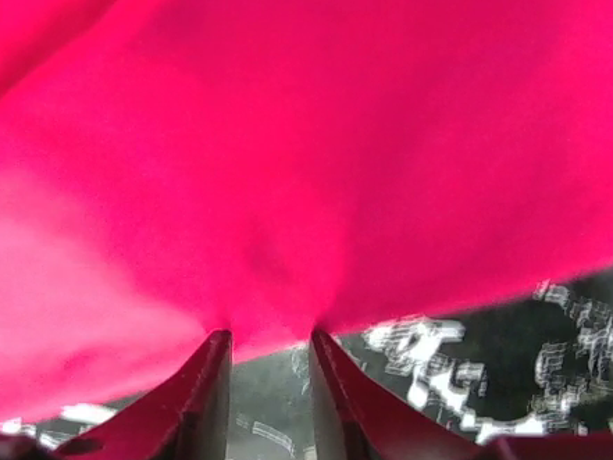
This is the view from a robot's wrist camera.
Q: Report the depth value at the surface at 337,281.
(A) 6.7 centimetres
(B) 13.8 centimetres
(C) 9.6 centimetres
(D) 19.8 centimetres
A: B
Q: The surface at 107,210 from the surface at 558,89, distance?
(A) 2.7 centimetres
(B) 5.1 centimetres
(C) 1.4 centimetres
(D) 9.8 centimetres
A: D
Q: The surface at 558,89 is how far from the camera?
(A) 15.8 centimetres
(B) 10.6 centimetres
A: B
